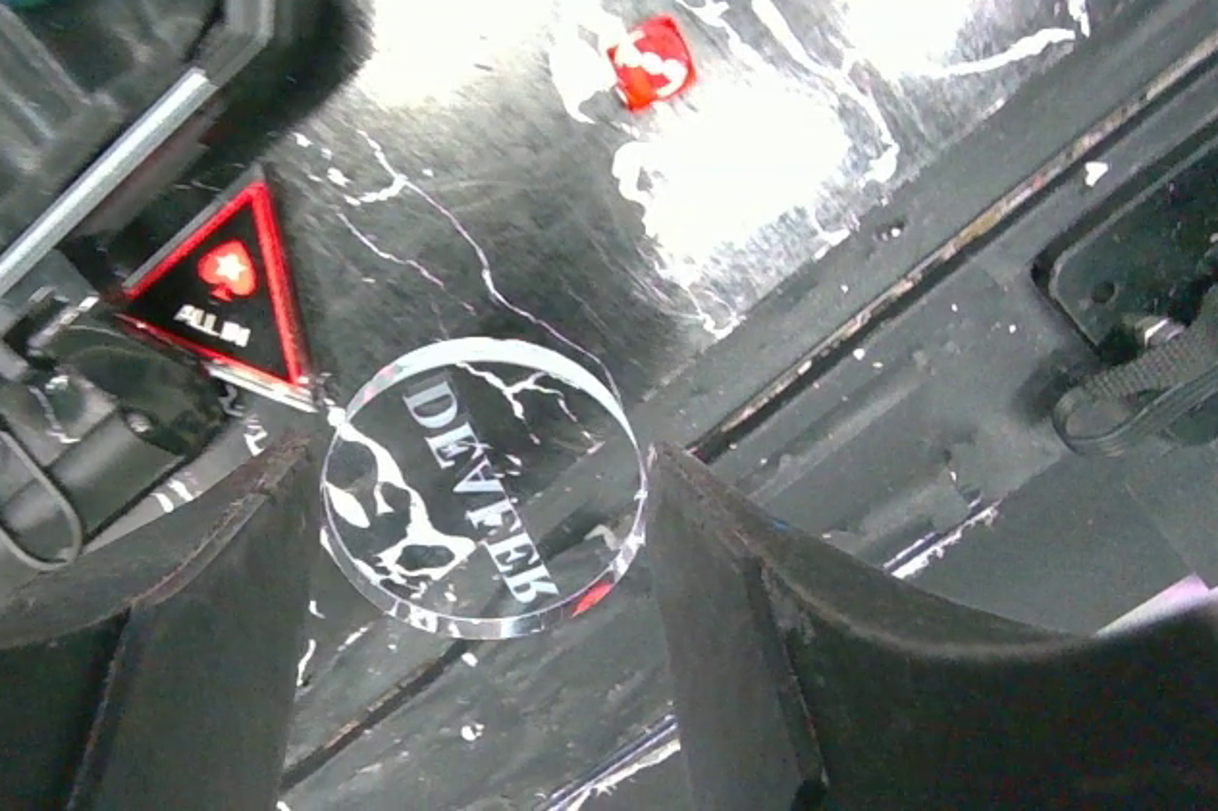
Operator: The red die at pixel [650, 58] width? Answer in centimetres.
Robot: 1.7 cm
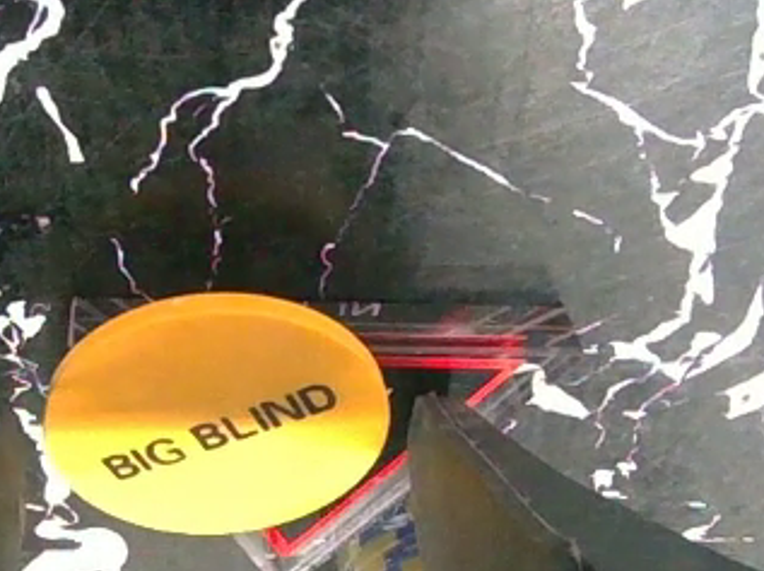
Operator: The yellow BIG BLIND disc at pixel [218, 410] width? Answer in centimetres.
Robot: 4.7 cm
